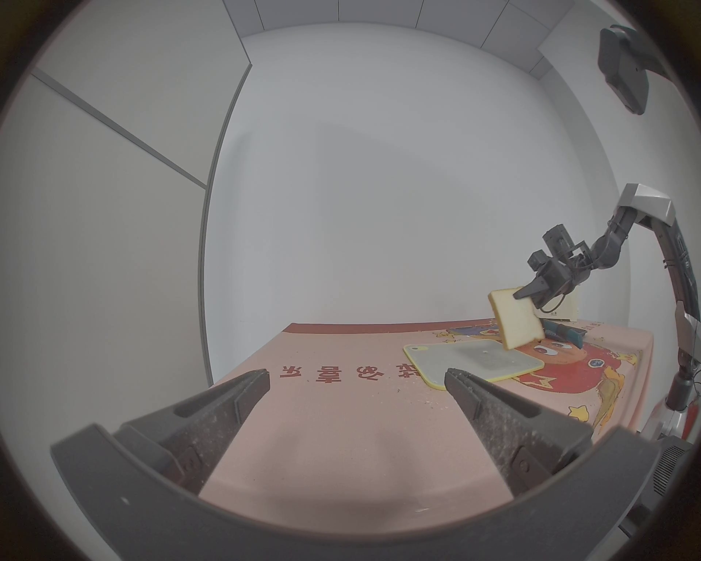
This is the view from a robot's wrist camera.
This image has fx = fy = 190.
extra depth of the surface at (256,339) over the board seen at (468,363):
13.9 inches
estimated 3D distance, the bread seen at (517,319) to the board seen at (468,363):
4.9 inches
the bread seen at (517,319)-the surface at (426,200) closer to camera:
The bread seen at (517,319)
